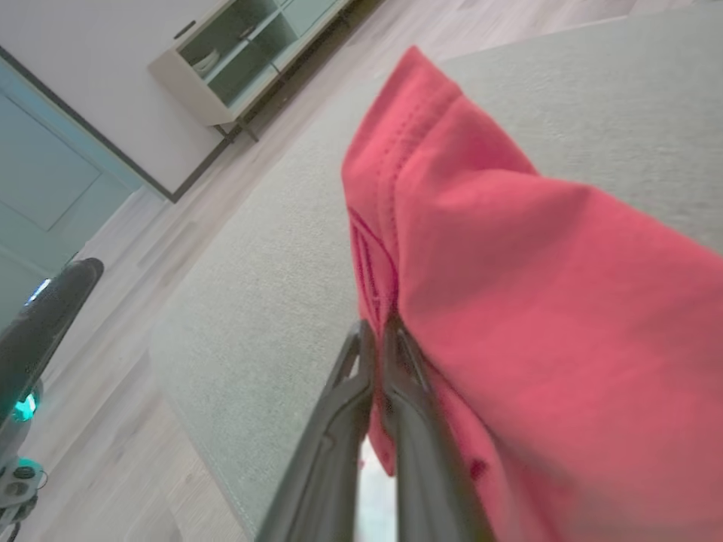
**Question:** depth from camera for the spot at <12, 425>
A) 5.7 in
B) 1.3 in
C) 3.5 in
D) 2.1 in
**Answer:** A

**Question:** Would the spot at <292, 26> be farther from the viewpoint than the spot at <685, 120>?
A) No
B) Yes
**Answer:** B

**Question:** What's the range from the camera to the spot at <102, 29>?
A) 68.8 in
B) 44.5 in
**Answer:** A

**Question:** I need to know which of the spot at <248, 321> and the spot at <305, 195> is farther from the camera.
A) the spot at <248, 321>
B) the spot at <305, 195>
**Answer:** B

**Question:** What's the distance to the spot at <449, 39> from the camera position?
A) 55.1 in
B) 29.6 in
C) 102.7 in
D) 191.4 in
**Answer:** A

